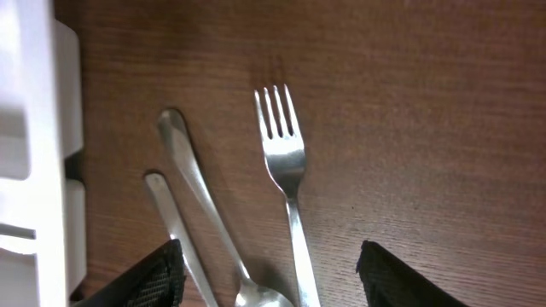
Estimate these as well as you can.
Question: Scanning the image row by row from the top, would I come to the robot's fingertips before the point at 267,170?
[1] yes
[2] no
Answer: [2] no

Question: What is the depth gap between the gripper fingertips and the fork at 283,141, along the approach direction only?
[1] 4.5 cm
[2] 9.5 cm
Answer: [2] 9.5 cm

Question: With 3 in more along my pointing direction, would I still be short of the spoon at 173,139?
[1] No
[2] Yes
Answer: [2] Yes

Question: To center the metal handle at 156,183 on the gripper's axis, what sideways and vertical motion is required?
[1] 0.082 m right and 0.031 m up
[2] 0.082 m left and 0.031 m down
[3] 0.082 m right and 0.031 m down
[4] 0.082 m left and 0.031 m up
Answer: [2] 0.082 m left and 0.031 m down

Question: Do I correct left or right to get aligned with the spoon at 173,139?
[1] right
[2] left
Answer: [2] left

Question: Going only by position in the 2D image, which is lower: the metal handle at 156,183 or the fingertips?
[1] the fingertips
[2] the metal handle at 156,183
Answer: [1] the fingertips

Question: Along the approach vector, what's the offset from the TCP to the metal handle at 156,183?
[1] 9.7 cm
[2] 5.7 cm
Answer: [1] 9.7 cm

